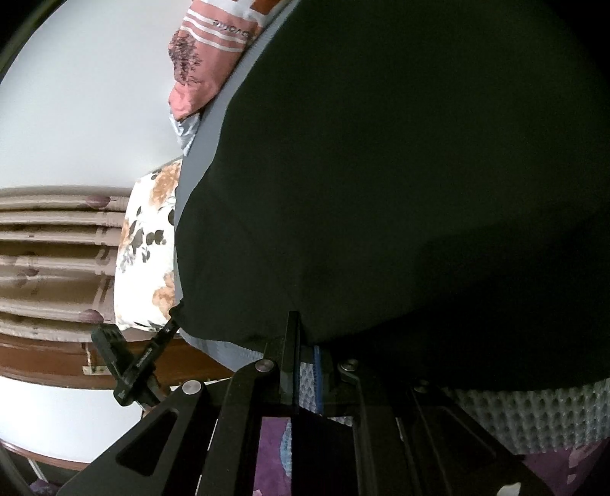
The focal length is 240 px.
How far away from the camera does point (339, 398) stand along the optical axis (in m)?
0.063

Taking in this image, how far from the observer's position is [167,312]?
0.612 metres

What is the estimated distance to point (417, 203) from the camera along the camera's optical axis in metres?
0.083

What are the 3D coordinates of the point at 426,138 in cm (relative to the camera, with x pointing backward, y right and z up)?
(-7.7, 5.0, 4.9)

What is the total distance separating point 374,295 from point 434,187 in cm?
5.0

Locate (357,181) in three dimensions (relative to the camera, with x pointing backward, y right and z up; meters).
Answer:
(-0.101, 0.025, 0.036)

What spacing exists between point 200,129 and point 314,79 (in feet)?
1.622

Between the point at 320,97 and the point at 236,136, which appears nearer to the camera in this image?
the point at 320,97

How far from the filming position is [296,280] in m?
0.128

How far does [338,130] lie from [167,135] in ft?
2.695

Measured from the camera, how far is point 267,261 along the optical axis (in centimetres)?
15.3

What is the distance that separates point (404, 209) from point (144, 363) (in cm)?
33.3

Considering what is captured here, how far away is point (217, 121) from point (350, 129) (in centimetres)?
35.8

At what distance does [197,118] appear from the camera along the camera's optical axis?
0.484 metres

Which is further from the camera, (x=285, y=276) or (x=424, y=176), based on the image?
(x=285, y=276)

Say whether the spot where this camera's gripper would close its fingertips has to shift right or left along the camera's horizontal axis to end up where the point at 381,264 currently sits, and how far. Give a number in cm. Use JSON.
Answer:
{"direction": "right", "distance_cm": 3.1}

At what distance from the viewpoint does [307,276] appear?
0.399 ft

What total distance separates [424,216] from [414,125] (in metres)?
0.040

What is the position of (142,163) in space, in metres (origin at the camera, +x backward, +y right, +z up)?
(-0.743, -0.669, 0.401)

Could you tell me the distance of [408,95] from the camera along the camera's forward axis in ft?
0.254

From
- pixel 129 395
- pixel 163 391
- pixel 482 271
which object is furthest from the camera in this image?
pixel 163 391

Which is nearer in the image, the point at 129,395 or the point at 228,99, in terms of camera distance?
the point at 129,395

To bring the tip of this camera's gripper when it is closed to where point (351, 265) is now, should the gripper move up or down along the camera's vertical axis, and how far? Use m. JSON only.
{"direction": "up", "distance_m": 0.034}

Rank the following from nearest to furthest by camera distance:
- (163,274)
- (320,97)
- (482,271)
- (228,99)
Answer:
(482,271) < (320,97) < (228,99) < (163,274)

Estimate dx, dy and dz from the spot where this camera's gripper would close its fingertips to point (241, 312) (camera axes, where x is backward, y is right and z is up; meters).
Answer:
(-0.053, -0.051, -0.006)

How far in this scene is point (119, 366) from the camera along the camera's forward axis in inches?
9.03

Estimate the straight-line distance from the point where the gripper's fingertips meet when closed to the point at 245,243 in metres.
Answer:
0.082
